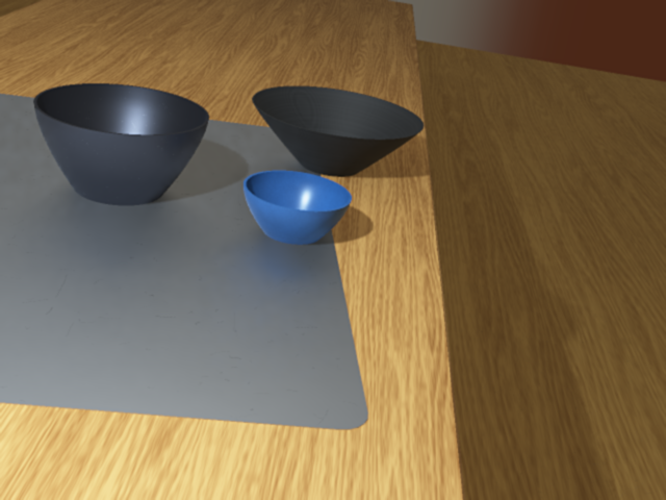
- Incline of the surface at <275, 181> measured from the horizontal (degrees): 70
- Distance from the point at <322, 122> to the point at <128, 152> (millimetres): 285
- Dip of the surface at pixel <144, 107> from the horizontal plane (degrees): 72
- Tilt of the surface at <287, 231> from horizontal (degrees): 57
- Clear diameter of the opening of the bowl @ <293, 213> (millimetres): 79
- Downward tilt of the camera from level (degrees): 24
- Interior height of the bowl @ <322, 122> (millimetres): 49
